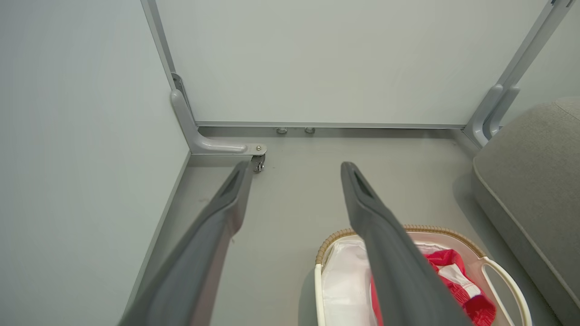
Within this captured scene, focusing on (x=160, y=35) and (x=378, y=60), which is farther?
(x=378, y=60)

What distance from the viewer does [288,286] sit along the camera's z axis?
1.472ft

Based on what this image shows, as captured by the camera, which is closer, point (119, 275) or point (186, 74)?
point (119, 275)

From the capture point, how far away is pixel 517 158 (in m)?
0.442

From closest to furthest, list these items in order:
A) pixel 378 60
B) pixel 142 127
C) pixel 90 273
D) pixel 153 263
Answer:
pixel 90 273 < pixel 142 127 < pixel 153 263 < pixel 378 60

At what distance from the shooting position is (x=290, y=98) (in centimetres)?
65.7

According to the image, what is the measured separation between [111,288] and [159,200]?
0.170 meters

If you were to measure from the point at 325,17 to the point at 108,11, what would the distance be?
16.52 inches

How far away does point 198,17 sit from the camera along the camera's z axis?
49.3 centimetres

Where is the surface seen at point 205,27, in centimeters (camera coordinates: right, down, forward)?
(-19.6, -30.0, 50.9)

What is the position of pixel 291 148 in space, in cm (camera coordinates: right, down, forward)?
(0.7, -2.5, 74.6)

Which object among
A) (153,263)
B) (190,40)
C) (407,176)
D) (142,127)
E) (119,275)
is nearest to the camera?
(119,275)

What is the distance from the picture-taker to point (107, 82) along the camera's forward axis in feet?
0.987

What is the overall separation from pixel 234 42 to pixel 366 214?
56.9 centimetres

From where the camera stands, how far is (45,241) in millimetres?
214

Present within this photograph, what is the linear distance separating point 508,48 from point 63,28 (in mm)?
940

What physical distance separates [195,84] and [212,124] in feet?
0.457

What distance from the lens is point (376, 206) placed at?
81 millimetres

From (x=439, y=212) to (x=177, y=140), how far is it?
0.703 m

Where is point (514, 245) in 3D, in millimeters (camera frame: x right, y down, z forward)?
(496, 198, 458)

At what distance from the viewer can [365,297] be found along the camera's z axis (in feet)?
1.277

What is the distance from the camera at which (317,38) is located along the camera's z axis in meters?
0.542
